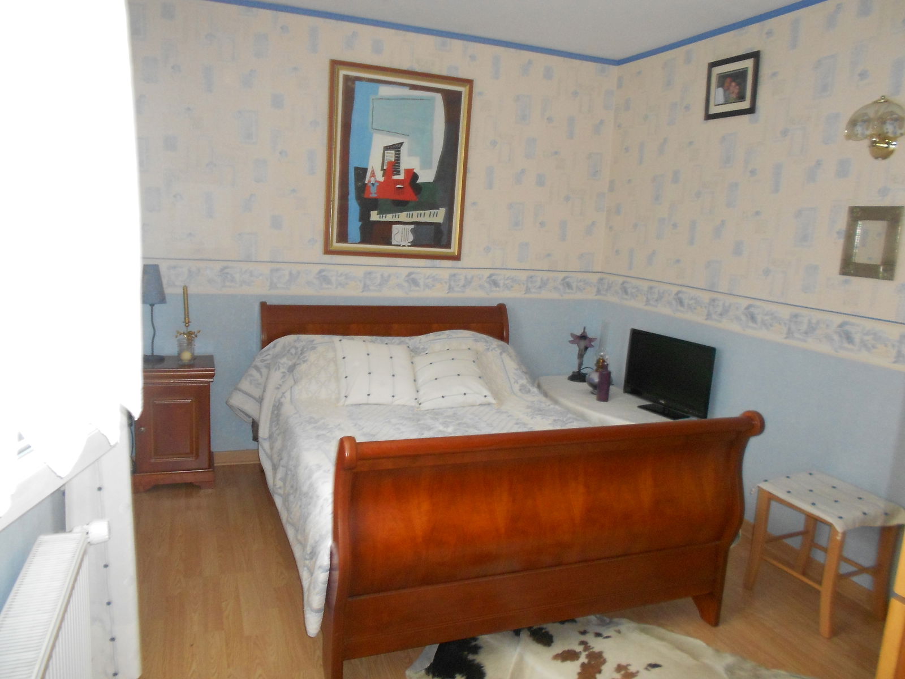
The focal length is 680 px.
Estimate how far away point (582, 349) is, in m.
4.35
